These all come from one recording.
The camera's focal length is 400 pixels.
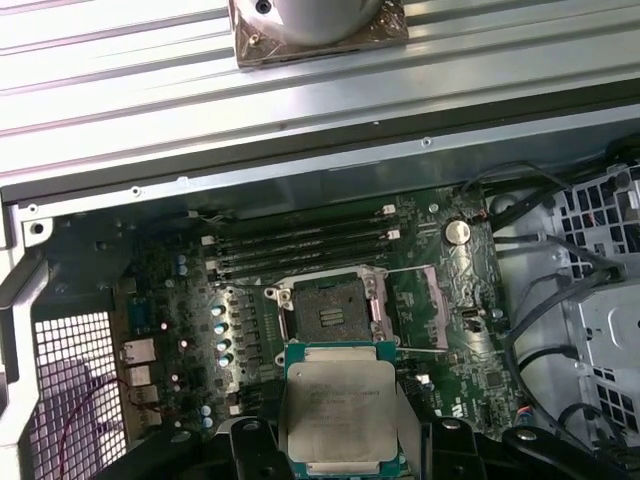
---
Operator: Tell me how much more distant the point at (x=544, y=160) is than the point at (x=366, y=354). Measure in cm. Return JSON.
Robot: {"value_cm": 13.7}
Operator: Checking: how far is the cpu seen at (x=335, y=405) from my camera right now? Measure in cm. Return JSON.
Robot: {"value_cm": 15.6}
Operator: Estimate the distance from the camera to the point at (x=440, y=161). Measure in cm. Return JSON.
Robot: {"value_cm": 24.8}
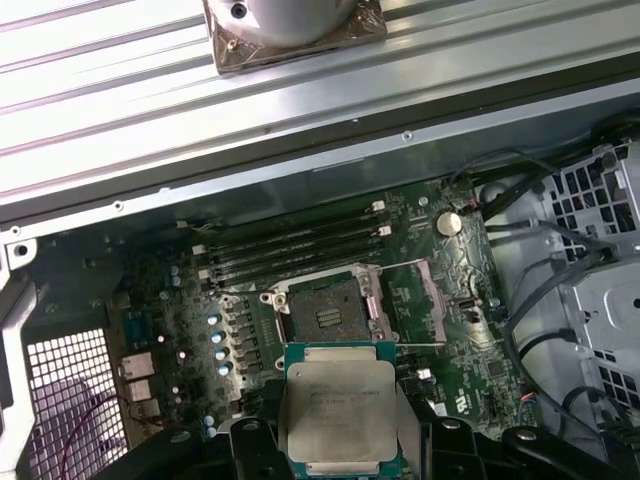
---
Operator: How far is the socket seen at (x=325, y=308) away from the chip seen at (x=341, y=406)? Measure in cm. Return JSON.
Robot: {"value_cm": 16.9}
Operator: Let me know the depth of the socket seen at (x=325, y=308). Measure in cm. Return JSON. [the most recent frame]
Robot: {"value_cm": 32.2}
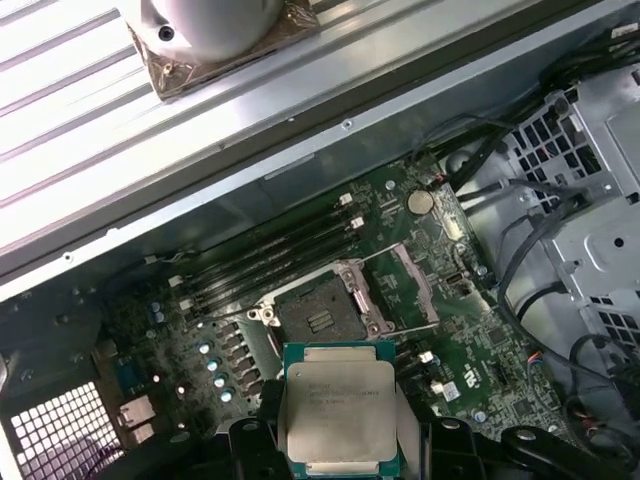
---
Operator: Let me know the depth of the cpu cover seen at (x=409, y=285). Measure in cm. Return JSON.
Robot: {"value_cm": 31.9}
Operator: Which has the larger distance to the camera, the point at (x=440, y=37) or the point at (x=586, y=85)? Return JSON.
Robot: {"value": "point at (x=440, y=37)"}
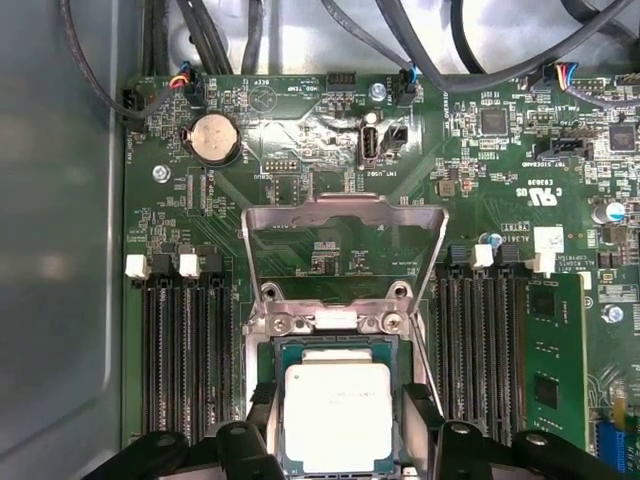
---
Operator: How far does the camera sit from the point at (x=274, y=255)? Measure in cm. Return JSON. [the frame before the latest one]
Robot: {"value_cm": 32.1}
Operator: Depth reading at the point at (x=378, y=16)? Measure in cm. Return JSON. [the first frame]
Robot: {"value_cm": 35.4}
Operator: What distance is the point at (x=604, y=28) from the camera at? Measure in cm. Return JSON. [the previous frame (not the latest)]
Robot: {"value_cm": 22.6}
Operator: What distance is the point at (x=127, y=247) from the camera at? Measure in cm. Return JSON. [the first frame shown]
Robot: {"value_cm": 28.4}
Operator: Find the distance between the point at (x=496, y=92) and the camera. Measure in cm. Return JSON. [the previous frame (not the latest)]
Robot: {"value_cm": 27.2}
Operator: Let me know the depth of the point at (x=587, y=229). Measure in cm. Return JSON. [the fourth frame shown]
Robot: {"value_cm": 17.3}
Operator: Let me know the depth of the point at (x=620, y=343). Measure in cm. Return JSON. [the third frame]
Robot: {"value_cm": 29.6}
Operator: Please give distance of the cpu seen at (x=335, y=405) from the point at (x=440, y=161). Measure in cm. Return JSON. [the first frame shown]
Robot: {"value_cm": 16.3}
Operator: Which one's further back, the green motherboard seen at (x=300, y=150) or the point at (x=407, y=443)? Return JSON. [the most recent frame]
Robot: {"value": "green motherboard seen at (x=300, y=150)"}
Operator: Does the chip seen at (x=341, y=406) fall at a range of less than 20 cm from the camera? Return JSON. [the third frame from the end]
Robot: {"value": true}
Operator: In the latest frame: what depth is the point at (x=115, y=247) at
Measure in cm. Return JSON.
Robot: {"value_cm": 16.5}
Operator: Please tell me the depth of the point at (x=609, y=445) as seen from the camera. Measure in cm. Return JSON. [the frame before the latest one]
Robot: {"value_cm": 30.8}
